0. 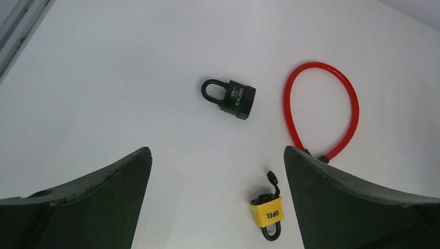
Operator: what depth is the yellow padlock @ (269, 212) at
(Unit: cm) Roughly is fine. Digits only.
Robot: 33
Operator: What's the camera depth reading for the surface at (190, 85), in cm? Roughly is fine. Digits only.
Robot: 37
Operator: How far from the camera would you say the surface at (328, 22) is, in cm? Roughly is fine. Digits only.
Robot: 50
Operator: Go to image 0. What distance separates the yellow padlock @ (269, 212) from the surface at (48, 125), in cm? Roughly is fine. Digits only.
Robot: 33
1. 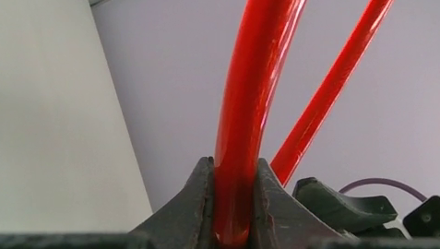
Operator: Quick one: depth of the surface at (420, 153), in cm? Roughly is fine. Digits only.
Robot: 77
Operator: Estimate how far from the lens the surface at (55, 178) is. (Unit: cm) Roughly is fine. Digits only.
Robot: 59
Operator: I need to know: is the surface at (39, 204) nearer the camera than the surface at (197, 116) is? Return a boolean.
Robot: True
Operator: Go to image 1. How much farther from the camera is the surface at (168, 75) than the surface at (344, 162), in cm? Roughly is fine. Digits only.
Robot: 12
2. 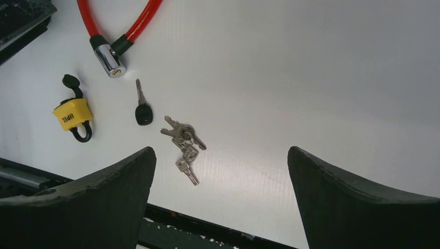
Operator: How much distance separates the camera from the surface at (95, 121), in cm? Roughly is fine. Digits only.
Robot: 34
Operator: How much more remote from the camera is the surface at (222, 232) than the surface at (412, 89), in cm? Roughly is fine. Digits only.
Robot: 9
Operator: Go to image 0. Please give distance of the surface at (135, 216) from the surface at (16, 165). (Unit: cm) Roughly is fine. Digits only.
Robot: 27
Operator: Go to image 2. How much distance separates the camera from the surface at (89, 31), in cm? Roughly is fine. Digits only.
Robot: 31
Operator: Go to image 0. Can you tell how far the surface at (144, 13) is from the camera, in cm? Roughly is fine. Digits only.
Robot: 38
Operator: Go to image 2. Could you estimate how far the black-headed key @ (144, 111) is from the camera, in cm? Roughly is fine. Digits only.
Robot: 30
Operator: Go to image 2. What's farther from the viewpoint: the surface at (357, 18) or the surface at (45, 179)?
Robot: surface at (45, 179)
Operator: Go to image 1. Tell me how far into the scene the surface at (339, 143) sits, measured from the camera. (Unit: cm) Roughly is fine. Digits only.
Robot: 81
